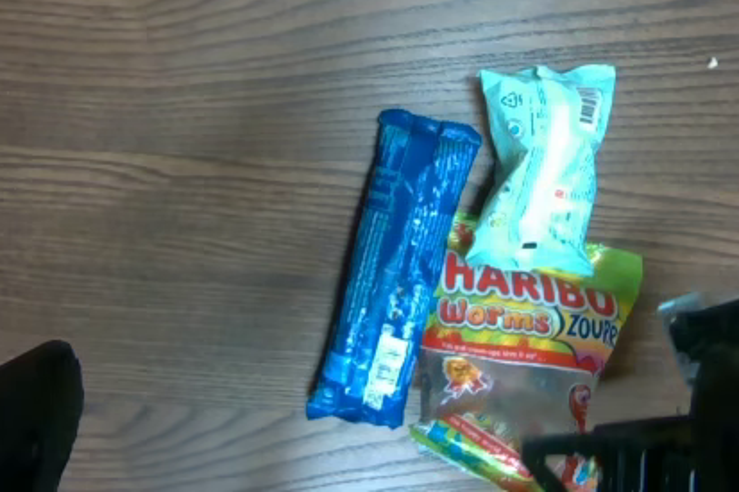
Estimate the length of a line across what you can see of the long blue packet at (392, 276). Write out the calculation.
Physical span ~ 19.0 cm
Edge pixels: (357, 420), (432, 120)
Span in pixels = sqrt((432 - 357)**2 + (420 - 120)**2) = 309 px
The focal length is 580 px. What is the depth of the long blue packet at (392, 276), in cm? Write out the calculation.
Distance from the camera = focal length * physical span / span in pixels = 580 * 19.0 / 309 = 35.7 cm
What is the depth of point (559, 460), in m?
0.32
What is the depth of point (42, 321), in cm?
36.4
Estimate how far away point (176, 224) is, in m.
0.36
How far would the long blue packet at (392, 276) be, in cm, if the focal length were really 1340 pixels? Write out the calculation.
Distance from the camera = focal length * physical span / span in pixels = 1340 * 19.0 / 309 = 82.4 cm
